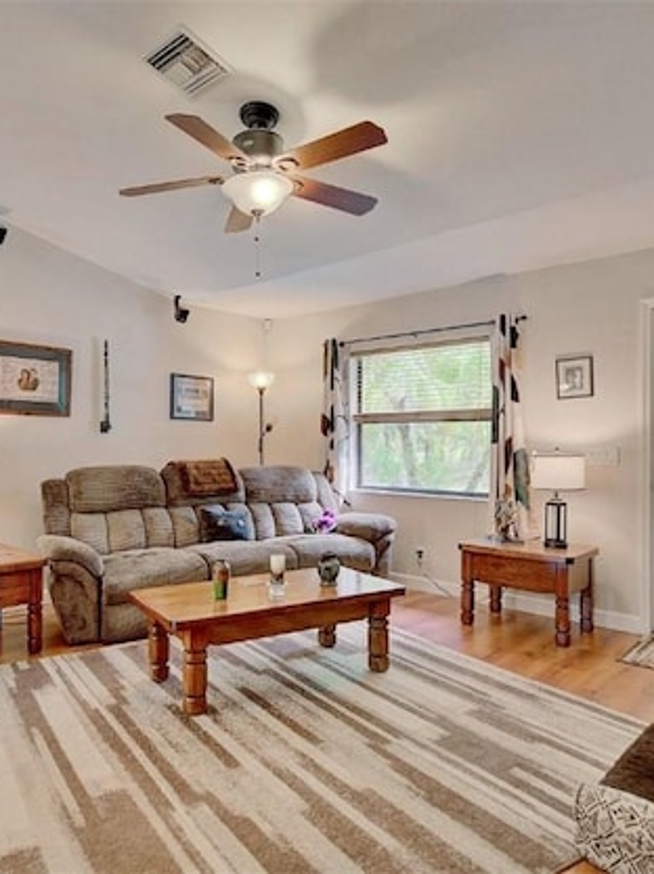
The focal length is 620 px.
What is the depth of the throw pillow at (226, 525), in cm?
459.6
